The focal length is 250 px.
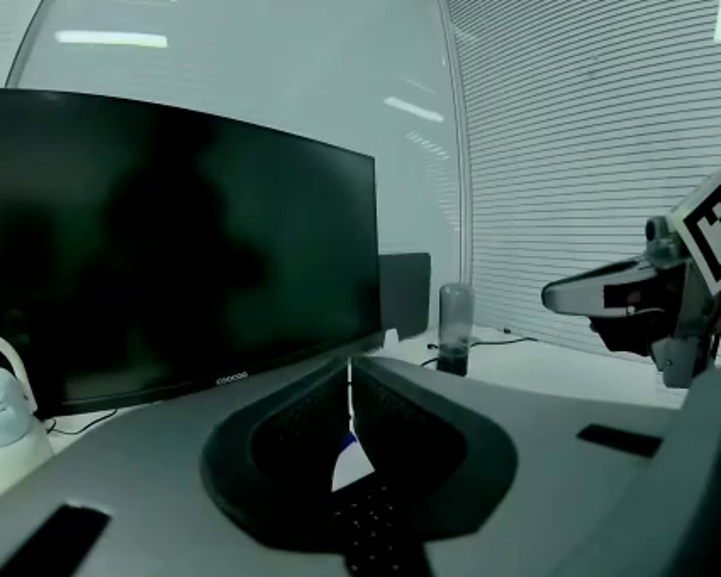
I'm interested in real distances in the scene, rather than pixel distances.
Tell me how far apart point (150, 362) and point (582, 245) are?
92.0cm

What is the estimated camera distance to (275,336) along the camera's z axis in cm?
37.0

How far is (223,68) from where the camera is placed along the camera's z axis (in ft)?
1.20

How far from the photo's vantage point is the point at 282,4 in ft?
1.23

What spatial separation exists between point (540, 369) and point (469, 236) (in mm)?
501

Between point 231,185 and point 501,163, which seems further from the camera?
point 501,163

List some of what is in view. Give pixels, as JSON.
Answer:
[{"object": "keyboard", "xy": [372, 537]}]

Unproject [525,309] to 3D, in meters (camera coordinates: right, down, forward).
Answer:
(0.512, 0.083, 0.738)

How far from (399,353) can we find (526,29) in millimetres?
1087

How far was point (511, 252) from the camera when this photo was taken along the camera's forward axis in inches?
29.43

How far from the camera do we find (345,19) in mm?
474

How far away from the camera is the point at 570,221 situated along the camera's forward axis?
57.8 centimetres

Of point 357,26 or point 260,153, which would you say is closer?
point 260,153

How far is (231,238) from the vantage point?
305 mm

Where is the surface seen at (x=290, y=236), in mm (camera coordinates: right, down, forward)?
(-105, -76, 369)

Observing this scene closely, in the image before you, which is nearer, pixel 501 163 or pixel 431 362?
pixel 431 362

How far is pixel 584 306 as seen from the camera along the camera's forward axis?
6.73 inches

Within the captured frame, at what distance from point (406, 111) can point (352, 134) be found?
0.24 metres
